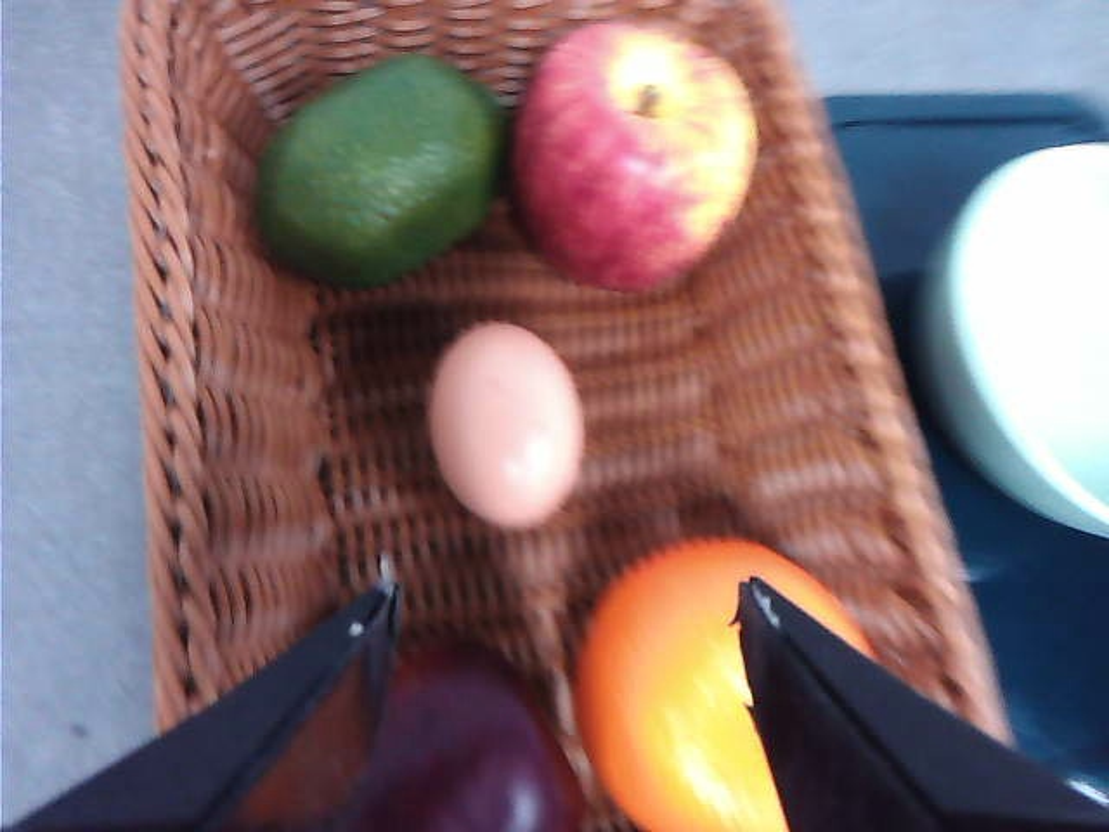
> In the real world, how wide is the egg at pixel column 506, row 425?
Approximately 0.044 meters
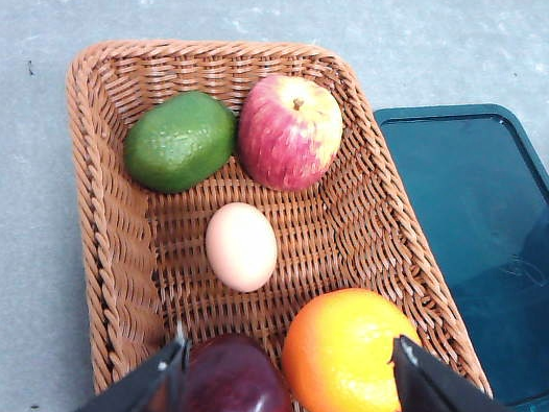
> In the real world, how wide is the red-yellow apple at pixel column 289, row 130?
Approximately 0.067 meters
